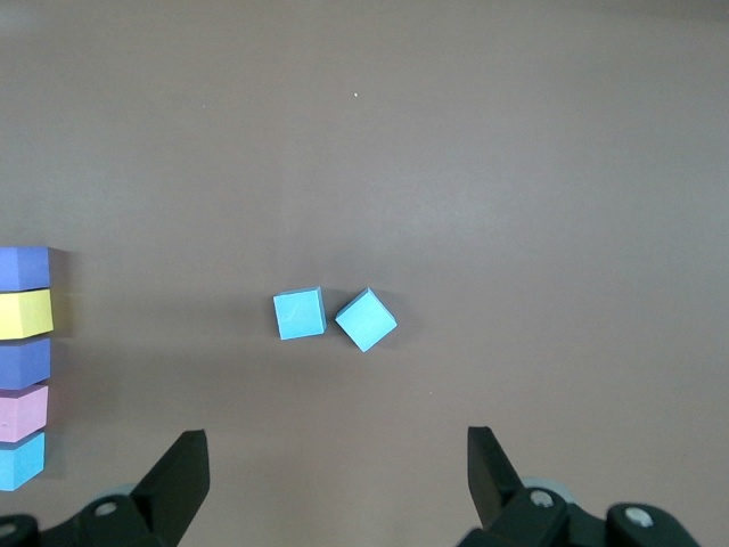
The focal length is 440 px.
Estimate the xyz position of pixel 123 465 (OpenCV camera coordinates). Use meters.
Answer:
(-0.375, 0.292, 0.671)

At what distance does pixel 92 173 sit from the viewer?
63.9cm

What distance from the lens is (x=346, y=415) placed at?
0.664m

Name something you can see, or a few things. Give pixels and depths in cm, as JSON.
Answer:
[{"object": "blue block", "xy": [22, 459], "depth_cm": 62.0}]

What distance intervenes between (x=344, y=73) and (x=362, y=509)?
0.651 meters

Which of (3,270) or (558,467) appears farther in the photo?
(558,467)

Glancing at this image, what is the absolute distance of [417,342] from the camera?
0.655m

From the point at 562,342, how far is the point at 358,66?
1.641 feet

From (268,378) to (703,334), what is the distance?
653mm

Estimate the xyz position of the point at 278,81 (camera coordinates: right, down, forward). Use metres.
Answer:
(-0.127, -0.277, 0.628)

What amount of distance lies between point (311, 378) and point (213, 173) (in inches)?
13.14

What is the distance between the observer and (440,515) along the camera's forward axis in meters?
0.674

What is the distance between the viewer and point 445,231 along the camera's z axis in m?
0.643

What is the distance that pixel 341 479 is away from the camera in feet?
2.201

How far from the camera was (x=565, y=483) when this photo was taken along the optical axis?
2.195 feet

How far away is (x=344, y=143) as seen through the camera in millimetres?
634

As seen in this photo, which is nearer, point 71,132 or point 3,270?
point 3,270
